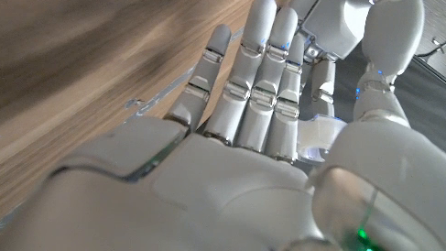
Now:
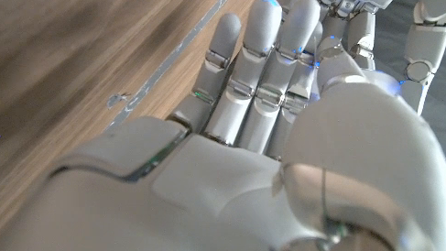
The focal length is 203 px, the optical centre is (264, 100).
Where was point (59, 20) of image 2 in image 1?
[111, 40]
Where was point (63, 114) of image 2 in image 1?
[93, 106]
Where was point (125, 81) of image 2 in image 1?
[142, 90]
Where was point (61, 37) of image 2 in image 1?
[109, 51]
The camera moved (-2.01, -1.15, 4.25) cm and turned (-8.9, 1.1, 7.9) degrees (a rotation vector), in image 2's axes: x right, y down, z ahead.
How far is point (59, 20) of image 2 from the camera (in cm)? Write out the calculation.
In image 1: (111, 40)
Lens distortion: small, but non-square pixels can throw off triangulation
Depth ≈ 11.4 cm
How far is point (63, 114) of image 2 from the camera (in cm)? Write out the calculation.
In image 1: (93, 106)
Lens distortion: small
With the camera's turn undone = (93, 106) rotated by (8.9, -1.1, -7.9) degrees = (87, 98)
Disparity in x = 87 - 63 = 24 px
Pixels from centre = 87 - 264 = -177 px
Depth = (focal length · move right - pixels from centre · move ahead) / disparity = (203 · (-2.01) - (-177) · 4.25) / 24 = (-408.03 - (-752.25)) / 24 = 344.22 / 24 = 14.3 cm
